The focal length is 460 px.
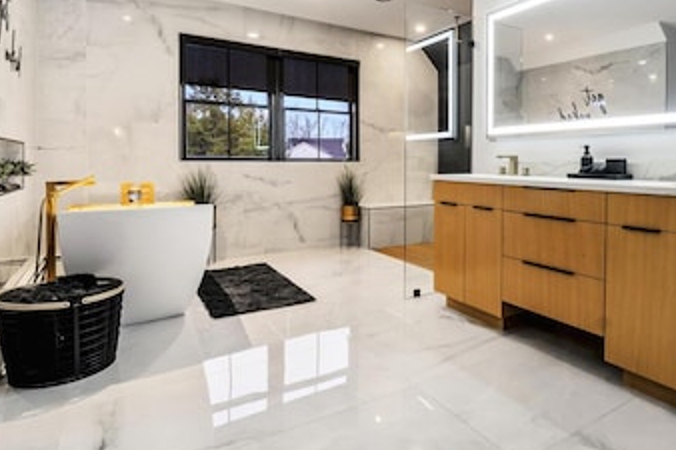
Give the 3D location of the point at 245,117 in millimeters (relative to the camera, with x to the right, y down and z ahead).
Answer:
(-893, -1166, 4980)

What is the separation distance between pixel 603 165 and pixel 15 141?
3.65 metres

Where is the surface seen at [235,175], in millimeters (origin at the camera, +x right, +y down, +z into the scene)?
(-960, -553, 4936)

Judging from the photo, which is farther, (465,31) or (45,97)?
(45,97)

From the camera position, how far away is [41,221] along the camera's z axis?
3.94 meters

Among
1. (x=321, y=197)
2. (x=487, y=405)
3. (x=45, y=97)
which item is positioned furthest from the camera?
(x=321, y=197)

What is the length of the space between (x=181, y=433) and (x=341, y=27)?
4.40 meters

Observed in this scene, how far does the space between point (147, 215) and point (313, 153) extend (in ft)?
8.67

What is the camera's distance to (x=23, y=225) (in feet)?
12.1

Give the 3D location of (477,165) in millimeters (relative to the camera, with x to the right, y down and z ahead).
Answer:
(1088, -471, 3363)

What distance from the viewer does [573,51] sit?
2504mm

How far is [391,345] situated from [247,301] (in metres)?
1.31

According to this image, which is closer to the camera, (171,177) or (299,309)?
(299,309)

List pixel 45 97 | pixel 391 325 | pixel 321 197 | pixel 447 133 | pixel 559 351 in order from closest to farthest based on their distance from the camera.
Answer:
pixel 559 351, pixel 391 325, pixel 447 133, pixel 45 97, pixel 321 197

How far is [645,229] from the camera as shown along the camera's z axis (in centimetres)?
170

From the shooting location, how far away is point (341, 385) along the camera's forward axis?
2.18 m

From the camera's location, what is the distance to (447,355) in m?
2.39

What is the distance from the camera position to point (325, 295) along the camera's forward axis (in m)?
3.58

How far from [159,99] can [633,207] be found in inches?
165

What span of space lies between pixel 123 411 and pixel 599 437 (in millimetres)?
1824

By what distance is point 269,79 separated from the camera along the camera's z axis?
4.95 meters

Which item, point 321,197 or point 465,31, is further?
point 321,197

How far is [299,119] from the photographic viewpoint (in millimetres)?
5164
